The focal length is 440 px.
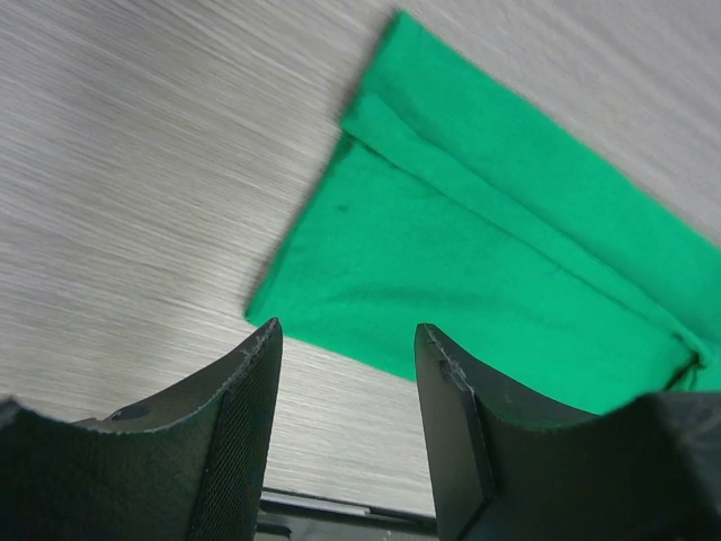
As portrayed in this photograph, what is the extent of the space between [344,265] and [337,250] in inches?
0.43

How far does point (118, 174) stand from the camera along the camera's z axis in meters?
0.237

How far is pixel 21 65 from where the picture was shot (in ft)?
0.693

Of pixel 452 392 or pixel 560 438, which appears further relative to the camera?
pixel 452 392

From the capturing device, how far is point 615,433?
4.1 centimetres

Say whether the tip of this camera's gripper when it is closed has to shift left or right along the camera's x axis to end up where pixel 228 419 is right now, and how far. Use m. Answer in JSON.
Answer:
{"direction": "left", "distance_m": 0.021}

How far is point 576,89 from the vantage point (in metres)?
0.294

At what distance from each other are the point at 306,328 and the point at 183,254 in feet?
0.296

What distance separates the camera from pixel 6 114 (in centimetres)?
21.5

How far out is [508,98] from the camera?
28.2 cm

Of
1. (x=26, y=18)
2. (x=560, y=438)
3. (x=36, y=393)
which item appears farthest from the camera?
(x=36, y=393)

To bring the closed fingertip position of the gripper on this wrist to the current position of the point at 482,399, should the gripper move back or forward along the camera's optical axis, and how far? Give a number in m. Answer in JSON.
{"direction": "back", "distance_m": 0.070}

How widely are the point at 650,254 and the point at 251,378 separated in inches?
14.24

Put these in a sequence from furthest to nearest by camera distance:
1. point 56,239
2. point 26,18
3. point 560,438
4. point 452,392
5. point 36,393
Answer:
point 36,393 → point 56,239 → point 26,18 → point 452,392 → point 560,438

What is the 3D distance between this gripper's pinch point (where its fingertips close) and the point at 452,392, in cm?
6.4

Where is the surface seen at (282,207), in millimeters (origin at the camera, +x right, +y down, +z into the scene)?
(-48, -39, 266)

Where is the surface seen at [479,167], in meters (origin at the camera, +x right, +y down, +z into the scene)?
(0.078, -0.070, 0.291)

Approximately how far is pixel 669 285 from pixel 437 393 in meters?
0.355

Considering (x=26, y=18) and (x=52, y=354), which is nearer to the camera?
(x=26, y=18)

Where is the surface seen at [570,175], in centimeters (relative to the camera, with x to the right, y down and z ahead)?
(14.8, -6.9, 31.1)

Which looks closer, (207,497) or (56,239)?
(207,497)

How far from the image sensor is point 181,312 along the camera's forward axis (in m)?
0.269

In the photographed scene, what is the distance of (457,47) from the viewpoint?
0.265 m

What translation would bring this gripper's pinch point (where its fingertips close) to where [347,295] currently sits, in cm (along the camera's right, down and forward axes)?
(-0.6, -0.3, 14.3)

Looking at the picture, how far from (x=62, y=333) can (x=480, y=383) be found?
0.258m

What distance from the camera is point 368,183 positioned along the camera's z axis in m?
0.273

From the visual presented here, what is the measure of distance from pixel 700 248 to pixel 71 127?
17.99 inches
